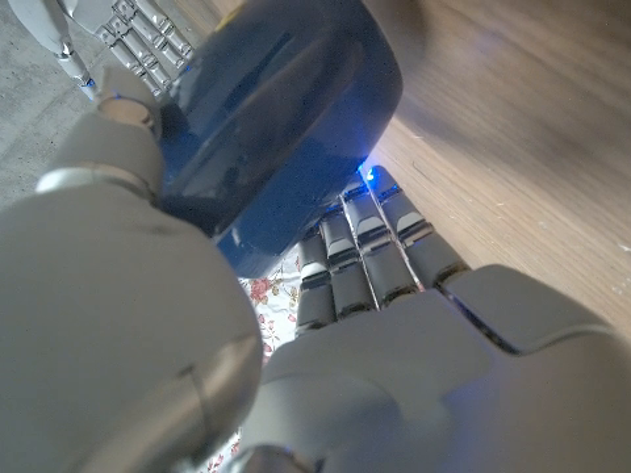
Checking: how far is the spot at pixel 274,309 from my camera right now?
26.8 inches.
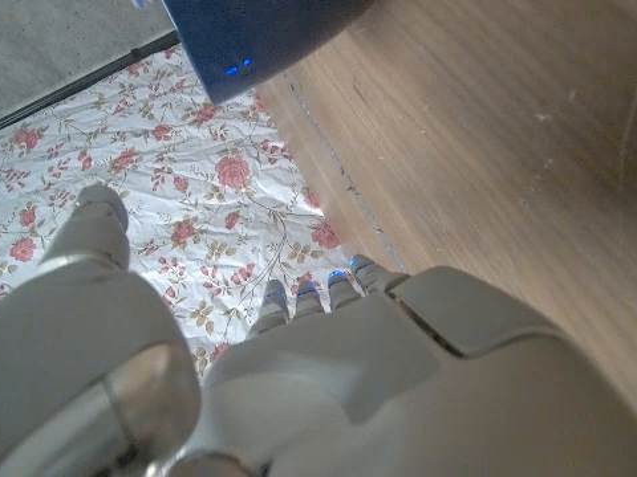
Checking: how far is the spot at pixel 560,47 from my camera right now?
4.0 inches.
